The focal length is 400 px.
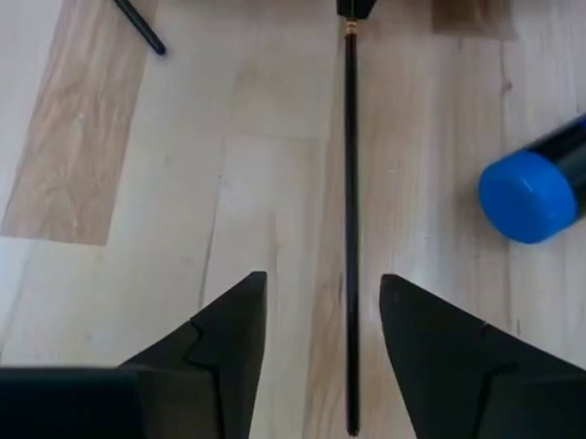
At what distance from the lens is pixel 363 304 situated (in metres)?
0.157

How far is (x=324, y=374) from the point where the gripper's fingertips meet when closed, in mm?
58

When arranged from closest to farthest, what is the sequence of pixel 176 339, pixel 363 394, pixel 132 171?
pixel 176 339
pixel 363 394
pixel 132 171

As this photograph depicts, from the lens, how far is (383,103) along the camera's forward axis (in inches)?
6.98

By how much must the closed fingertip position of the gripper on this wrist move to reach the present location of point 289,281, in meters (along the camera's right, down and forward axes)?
(-0.010, 0.006, 0.050)

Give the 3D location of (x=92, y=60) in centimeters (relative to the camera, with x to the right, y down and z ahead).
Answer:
(-9.3, -7.4, 18.2)

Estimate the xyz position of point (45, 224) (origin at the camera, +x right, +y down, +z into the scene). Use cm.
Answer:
(-10.4, 0.2, 16.4)

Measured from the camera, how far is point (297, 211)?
0.166 metres

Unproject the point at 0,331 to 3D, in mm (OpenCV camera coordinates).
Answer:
(-116, 44, 154)

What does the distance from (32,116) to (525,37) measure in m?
0.228

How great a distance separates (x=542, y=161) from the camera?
0.138 meters

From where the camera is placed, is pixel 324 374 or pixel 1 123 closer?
pixel 324 374

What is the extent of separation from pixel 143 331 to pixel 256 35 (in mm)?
140

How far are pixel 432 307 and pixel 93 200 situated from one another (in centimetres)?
14.3

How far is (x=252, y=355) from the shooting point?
0.084 meters

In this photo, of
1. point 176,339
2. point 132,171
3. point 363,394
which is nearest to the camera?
point 176,339

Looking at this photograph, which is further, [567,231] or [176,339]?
[567,231]

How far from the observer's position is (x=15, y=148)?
172mm

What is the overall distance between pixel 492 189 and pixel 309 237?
7.2 cm

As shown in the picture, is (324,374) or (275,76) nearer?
(324,374)

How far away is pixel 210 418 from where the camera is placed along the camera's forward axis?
0.184 ft

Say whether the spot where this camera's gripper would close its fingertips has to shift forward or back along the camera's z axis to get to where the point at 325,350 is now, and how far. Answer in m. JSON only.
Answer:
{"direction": "forward", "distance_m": 0.044}

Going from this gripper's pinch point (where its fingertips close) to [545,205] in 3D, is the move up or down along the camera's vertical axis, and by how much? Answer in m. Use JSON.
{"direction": "up", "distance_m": 0.024}

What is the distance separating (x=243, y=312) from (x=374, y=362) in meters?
0.092

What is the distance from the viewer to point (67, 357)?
15.2 cm

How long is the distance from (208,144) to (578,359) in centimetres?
17.1

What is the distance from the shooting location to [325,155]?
0.562 ft
